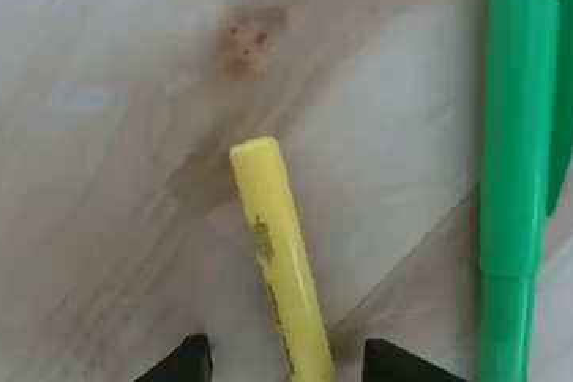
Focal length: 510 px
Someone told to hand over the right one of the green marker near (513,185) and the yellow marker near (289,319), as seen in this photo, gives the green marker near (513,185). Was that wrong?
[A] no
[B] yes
[A] no
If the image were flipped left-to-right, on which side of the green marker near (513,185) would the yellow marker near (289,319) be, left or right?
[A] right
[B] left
[A] right
